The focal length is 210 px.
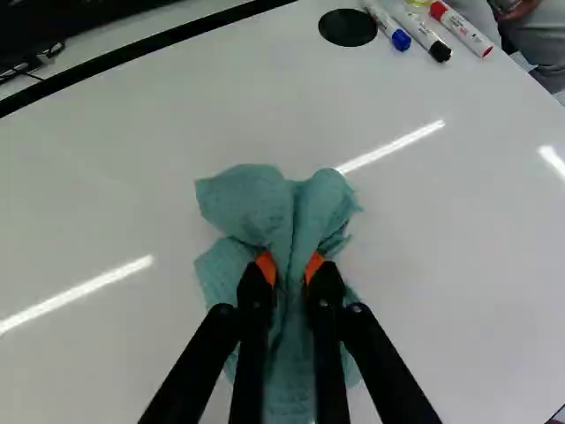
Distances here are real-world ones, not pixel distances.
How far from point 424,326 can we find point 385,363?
0.447 feet

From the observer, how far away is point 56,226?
224 millimetres

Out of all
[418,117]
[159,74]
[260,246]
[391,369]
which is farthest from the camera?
[159,74]

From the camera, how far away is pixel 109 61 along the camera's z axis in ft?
1.000

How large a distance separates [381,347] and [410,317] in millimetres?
124

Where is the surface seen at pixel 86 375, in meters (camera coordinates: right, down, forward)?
(-0.182, 0.139, 0.181)

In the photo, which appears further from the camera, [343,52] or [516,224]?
[343,52]

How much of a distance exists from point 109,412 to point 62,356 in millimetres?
68

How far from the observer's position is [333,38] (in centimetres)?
31.1

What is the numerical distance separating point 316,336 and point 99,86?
415mm

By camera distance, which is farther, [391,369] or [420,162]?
[420,162]

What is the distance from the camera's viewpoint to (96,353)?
187mm

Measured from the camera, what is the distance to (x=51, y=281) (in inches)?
8.11

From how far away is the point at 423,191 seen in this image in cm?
23.7

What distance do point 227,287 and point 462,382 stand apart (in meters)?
0.222

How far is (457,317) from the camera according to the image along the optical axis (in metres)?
0.198

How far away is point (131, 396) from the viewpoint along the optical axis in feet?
0.581

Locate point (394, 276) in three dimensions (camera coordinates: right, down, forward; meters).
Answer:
(0.104, 0.056, 0.210)

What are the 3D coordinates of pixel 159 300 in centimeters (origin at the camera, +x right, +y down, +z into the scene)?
(-12.6, 7.8, 20.1)

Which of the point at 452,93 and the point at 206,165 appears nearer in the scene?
the point at 206,165

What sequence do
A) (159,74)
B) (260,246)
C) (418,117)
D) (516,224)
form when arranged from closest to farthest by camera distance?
1. (260,246)
2. (516,224)
3. (418,117)
4. (159,74)

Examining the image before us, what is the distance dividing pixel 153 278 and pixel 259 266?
0.459 ft

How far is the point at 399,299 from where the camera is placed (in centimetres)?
20.3
